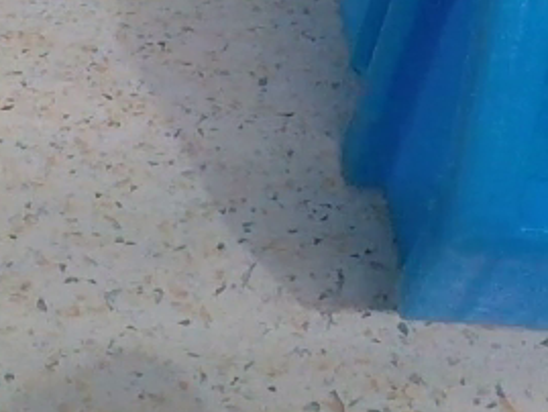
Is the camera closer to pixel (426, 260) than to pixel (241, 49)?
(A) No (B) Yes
(B)
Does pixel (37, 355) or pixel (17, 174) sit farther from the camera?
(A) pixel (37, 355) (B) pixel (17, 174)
(B)
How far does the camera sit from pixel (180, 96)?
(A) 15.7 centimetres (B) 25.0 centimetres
(B)
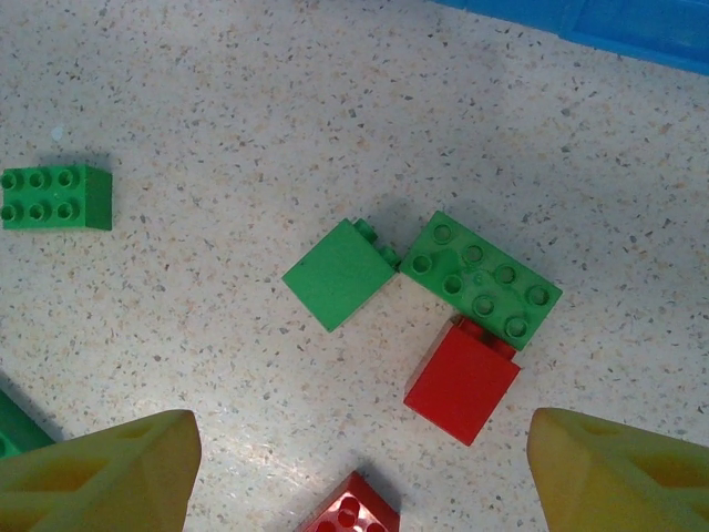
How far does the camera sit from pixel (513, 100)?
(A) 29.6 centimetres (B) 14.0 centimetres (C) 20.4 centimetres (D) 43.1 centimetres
(C)
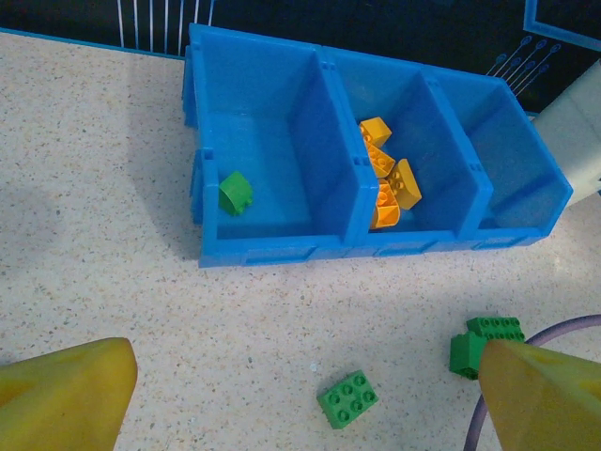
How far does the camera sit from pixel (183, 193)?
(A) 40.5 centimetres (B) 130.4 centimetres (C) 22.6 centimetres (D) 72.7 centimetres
(A)
